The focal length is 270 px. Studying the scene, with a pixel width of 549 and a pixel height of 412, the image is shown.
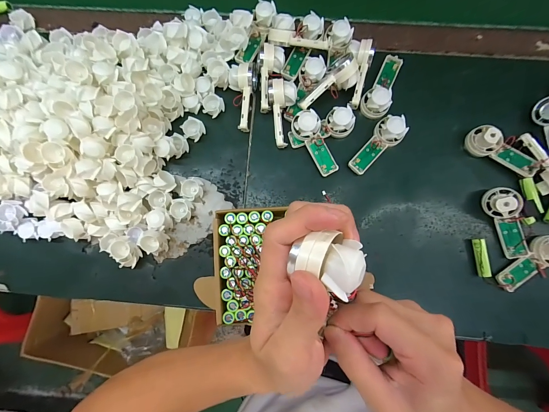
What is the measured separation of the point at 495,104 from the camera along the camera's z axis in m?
0.365

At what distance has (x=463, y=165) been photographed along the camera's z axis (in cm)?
38.0

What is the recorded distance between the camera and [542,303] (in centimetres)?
34.7

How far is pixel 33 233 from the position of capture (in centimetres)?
36.3

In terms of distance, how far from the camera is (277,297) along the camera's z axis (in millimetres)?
152

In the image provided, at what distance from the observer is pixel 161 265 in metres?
0.372

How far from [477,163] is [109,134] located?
0.495 metres

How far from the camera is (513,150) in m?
0.358

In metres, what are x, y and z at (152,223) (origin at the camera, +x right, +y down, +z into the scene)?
(-0.159, 0.022, 0.346)

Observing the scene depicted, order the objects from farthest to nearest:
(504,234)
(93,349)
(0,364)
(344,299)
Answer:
(0,364), (93,349), (504,234), (344,299)

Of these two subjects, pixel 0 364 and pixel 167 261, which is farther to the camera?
pixel 0 364

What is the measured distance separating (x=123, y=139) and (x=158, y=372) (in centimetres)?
27.2

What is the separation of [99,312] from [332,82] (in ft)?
2.964

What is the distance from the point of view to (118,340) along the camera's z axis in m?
0.787

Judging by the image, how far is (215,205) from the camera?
0.378m

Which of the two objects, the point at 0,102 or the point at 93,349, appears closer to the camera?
the point at 0,102

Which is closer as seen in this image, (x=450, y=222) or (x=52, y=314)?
(x=450, y=222)

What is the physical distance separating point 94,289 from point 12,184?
17.0 centimetres

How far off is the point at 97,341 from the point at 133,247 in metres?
0.688

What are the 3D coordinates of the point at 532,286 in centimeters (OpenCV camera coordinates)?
(33.1, 10.3, 34.5)

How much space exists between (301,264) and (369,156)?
0.274m

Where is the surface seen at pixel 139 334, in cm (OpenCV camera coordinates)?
(-42.8, 40.7, 83.9)

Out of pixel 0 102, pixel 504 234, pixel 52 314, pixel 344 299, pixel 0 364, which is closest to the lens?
pixel 344 299
